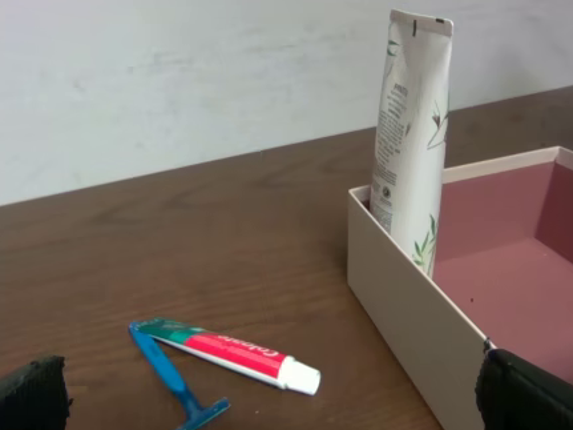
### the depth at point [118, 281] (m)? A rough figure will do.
0.40 m

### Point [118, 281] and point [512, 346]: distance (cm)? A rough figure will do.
33 cm

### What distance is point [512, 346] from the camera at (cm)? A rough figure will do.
30 cm

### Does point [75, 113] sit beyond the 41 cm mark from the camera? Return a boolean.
True

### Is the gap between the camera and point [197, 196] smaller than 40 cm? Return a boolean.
False

